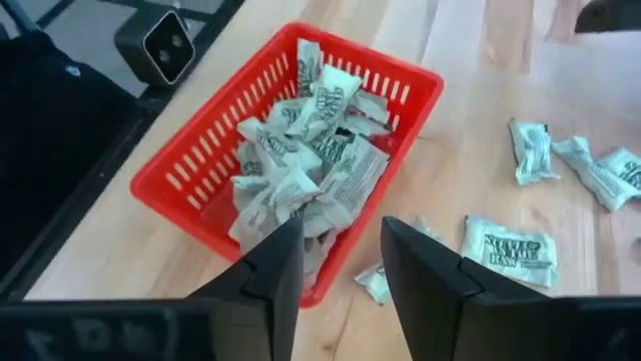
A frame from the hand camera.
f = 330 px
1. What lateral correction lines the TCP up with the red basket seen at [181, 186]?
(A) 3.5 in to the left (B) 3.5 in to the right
(A)
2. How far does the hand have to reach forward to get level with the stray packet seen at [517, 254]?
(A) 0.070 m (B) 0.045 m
(A)
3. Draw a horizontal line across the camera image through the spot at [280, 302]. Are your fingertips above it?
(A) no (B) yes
(B)
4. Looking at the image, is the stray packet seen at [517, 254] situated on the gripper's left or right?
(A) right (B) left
(A)
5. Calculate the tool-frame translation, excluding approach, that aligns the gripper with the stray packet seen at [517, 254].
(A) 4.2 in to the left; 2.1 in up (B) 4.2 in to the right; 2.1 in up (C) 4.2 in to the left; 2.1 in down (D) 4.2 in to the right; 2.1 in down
(D)
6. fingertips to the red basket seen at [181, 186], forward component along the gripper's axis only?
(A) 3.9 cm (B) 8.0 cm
(B)
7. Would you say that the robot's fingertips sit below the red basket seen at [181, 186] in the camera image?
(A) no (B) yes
(B)
